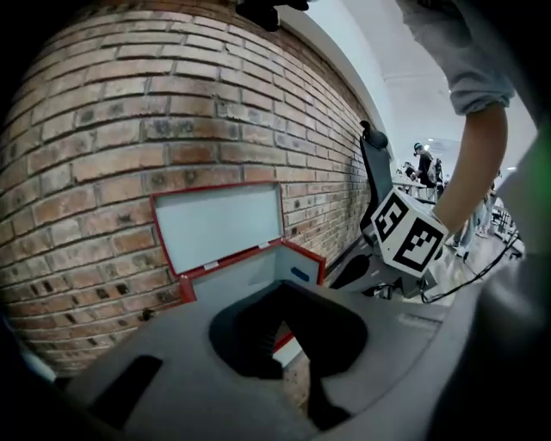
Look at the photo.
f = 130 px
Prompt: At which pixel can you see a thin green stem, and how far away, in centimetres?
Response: I can't tell, because I don't see any thin green stem.

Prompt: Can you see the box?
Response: yes

